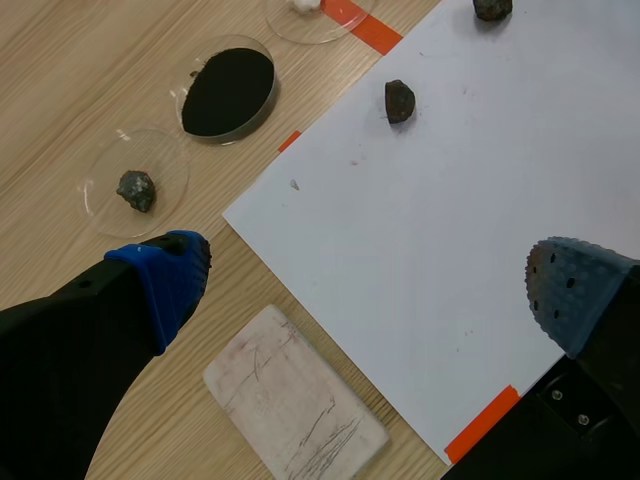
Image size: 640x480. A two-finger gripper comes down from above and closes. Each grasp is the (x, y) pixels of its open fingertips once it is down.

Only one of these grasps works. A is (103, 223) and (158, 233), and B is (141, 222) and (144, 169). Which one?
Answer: B

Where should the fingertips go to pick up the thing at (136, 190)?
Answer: [[110, 199], [176, 189]]

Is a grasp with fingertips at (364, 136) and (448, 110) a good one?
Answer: No

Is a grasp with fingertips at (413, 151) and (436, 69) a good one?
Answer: No

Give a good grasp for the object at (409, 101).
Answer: [[370, 110], [431, 103]]

